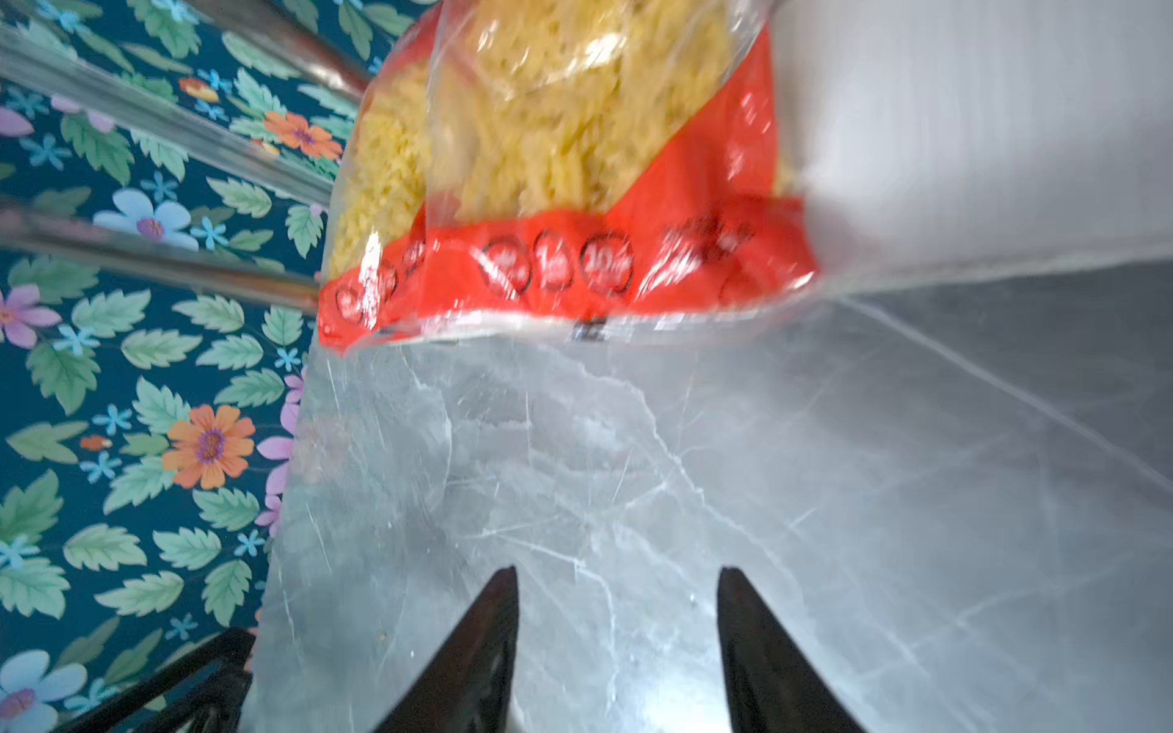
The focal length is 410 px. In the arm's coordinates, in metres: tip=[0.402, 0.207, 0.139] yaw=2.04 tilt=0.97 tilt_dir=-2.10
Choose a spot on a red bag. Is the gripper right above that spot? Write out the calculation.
Red bag: at (570, 190)
Spot straight below the gripper: (608, 587)
Offset right in the picture ≈ -0.027 m
Offset up in the picture ≈ 0.121 m
Picture right, in the arm's axes = (cos(yaw), sin(yaw)) = (cos(2.04), sin(2.04)) = (-0.452, 0.892)
Picture up, in the arm's axes = (-sin(yaw), cos(yaw)) = (-0.892, -0.452)
Move = offset right × picture right + offset up × picture up = -0.027 × (-0.452, 0.892) + 0.121 × (-0.892, -0.452) = (-0.096, -0.079) m
Goal = tip + move = (0.402, 0.207) + (-0.096, -0.079) = (0.306, 0.128) m
Length of the move = √((-0.096)² + (-0.079)²) = 0.124 m
Lined up (within 0.02 m)? 0.124 ≥ 0.02, so no
